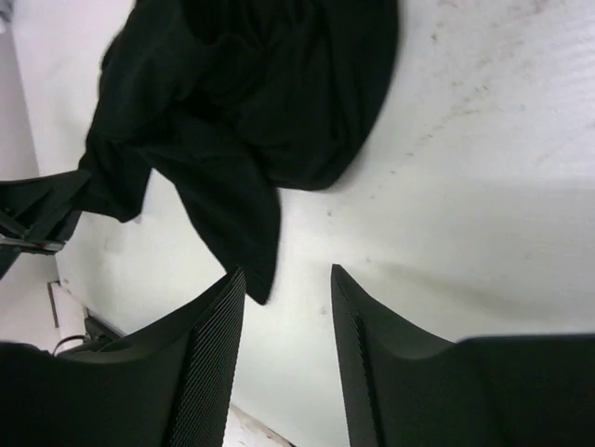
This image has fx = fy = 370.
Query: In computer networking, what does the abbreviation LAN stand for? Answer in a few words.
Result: Local area network
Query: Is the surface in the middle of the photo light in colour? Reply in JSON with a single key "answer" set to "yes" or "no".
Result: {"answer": "yes"}
Query: distance camera the garment seen at (252, 103)
I need it in centimeters. Answer in JSON.
Result: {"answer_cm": 21.6}
Query: farther from camera: the spot at (30, 124) or the spot at (309, 250)? Answer in JSON.
Result: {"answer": "spot at (30, 124)"}
Query: Give the depth of the spot at (422, 18) relative to the camera. I need it in centimeters. Answer in JSON.
Result: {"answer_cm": 15.3}
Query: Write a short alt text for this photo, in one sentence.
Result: A gripper's dark fingers point toward crumpled black fabric on a pale, speckled surface.
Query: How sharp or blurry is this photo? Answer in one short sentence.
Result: The photo is somewhat soft and blurry, with little fine detail.
